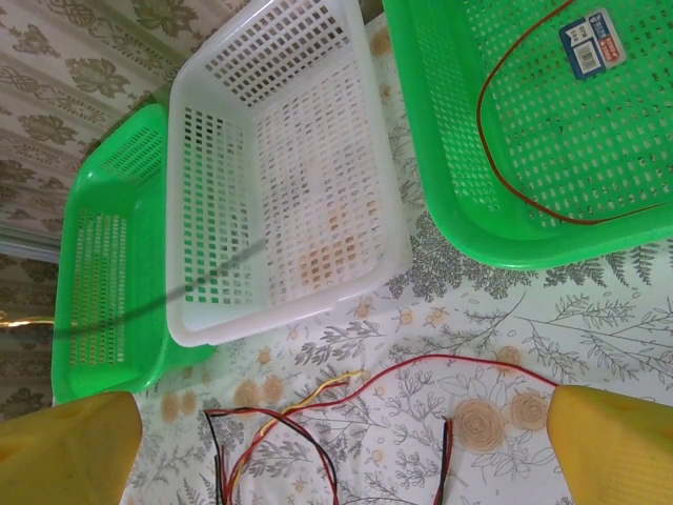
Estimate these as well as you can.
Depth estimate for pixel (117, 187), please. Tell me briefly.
Maybe 66.8 cm.
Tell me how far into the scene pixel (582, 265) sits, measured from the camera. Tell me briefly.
About 30.1 cm.
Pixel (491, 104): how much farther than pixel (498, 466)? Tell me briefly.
Estimated 6.0 cm.
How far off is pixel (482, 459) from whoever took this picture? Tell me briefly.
31.1 cm, roughly.
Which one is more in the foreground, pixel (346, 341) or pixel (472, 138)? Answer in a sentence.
The nearer one is pixel (472, 138).
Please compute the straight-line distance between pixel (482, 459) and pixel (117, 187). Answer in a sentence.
I get 64.9 cm.
